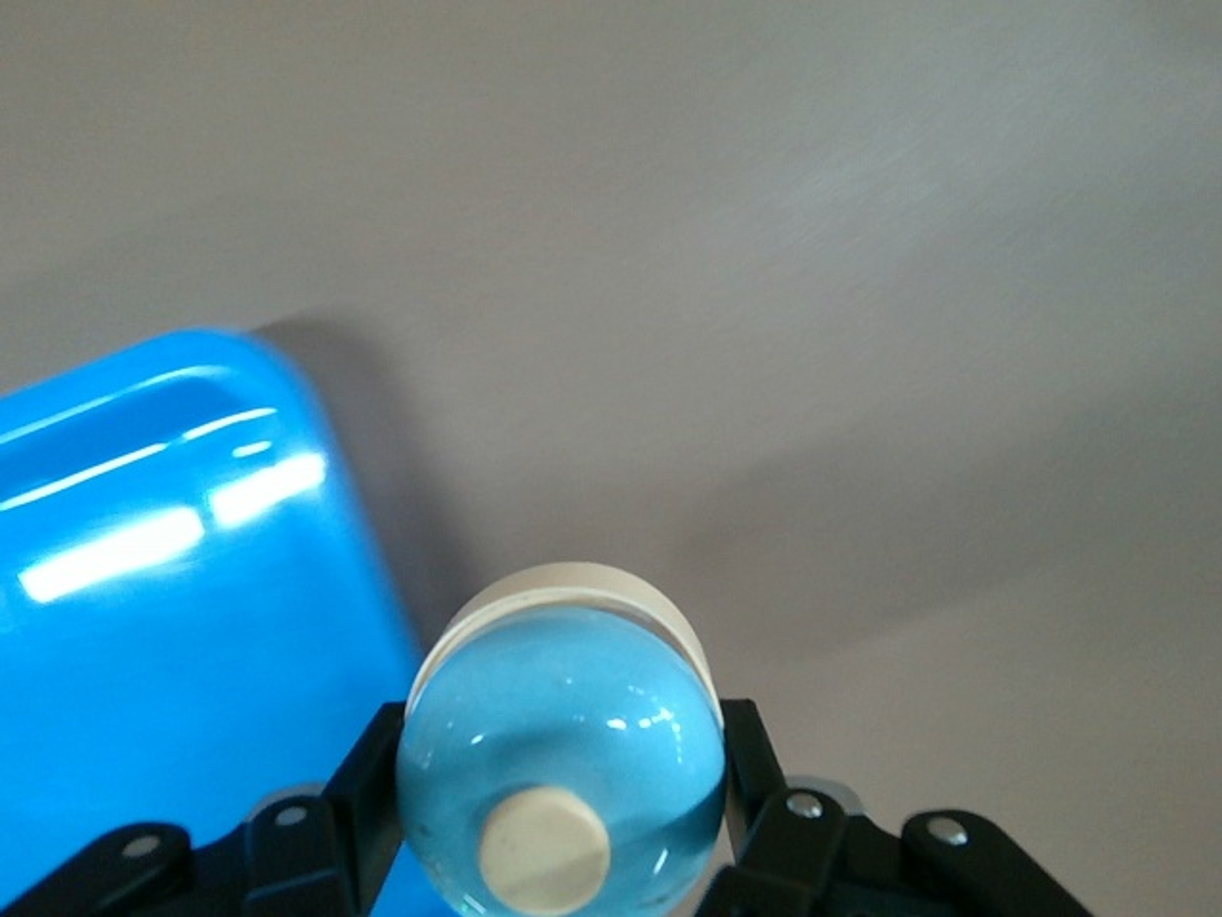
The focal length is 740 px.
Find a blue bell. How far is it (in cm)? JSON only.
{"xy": [564, 746], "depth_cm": 11.4}
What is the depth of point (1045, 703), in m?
0.240
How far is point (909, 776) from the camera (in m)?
0.246
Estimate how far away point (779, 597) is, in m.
0.243
